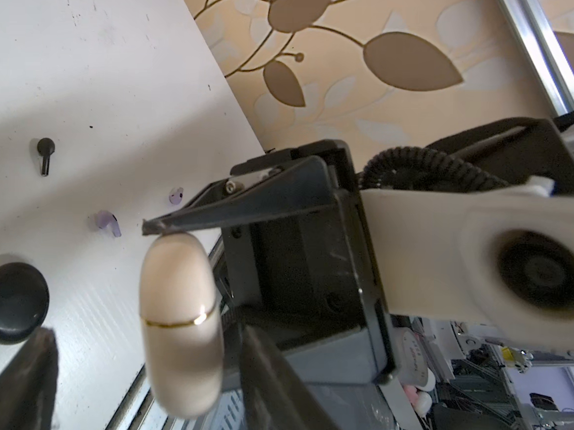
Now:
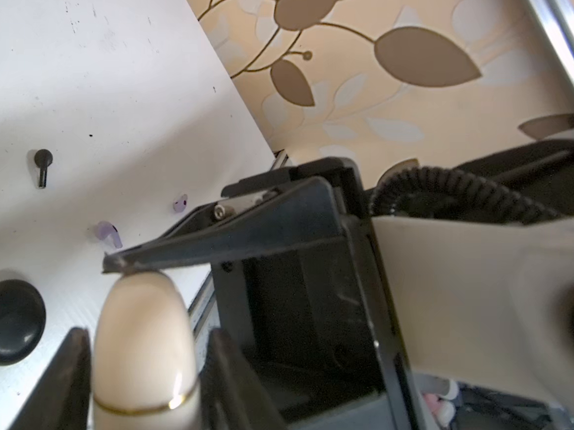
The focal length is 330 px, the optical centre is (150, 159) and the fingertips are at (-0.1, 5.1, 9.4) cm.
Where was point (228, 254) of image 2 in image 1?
[242, 219]
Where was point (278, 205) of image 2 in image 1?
[282, 180]
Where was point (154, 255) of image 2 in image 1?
[184, 220]
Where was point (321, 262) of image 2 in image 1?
[317, 228]
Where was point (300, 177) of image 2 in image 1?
[300, 156]
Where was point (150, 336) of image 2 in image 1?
[183, 275]
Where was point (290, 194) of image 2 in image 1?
[291, 170]
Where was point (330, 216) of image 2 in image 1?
[324, 188]
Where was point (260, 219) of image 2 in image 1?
[266, 191]
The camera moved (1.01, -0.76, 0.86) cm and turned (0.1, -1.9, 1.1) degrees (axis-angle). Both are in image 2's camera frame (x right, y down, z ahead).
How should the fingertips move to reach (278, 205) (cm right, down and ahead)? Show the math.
Same point in image 1: (282, 180)
Lens distortion: small
Corrected for the turn = (282, 180) rotated by (-0.1, 1.9, -1.1) degrees = (295, 178)
Disparity in y = 178 - 205 = -27 px
Pixels from centre = 178 - 159 = 19 px
Depth = (focal length * move down - pixels from centre * move ahead) / disparity = (330 * (-0.76) - 19 * 0.86) / (-27) = (-250.8 - 16.34) / (-27) = -267.14 / (-27) = 9.9 cm
Right of the camera = (x - centre x) * depth / focal length = (278 - 150) * 9.9 / 330 = 3.8 cm
Down from the camera = (y - centre y) * depth / focal length = (205 - 159) * 9.9 / 330 = 1.4 cm
Offset = (right, down, depth) - fingertips = (3.8, 1.4, 9.9) - (-0.1, 5.1, 9.4) = (3.9, -3.7, 0.5) cm
Between the fingers? no
